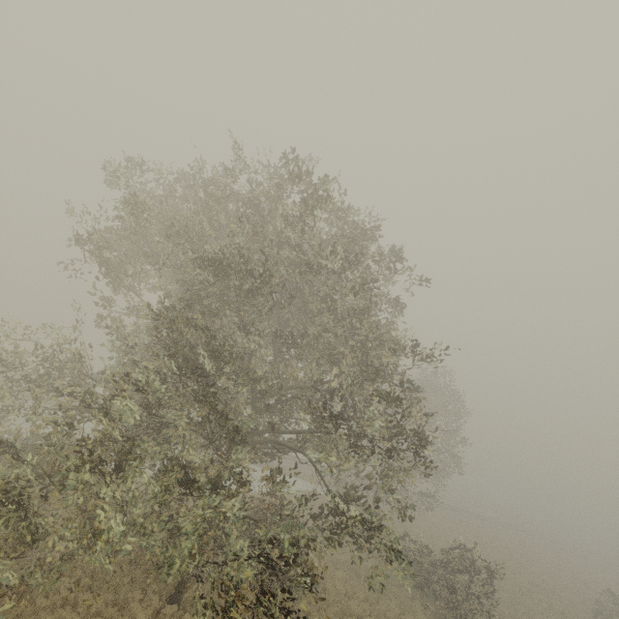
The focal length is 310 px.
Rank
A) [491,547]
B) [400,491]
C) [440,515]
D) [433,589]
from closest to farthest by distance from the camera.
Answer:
[433,589] → [400,491] → [491,547] → [440,515]

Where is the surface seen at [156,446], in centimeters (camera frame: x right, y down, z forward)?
(-450, 401, 908)

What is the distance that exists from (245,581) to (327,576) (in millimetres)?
4452

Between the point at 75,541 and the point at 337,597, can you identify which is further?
the point at 337,597

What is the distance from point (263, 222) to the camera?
10.6 m

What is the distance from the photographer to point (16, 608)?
7777mm

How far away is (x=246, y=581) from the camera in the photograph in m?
12.8

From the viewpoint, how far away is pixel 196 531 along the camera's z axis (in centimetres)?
726

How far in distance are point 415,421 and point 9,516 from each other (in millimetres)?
10914

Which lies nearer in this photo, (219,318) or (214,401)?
(214,401)

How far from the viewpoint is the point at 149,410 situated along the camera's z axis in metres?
9.37

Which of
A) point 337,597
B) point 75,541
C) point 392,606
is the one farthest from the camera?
point 392,606

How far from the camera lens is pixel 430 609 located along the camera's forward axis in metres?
15.2

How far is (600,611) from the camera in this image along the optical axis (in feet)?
72.4

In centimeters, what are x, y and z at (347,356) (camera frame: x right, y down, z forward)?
(124, 152, 1004)

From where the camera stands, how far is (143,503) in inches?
374

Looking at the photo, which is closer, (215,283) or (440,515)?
(215,283)

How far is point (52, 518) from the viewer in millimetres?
8055

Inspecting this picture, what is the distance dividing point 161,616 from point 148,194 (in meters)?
14.7
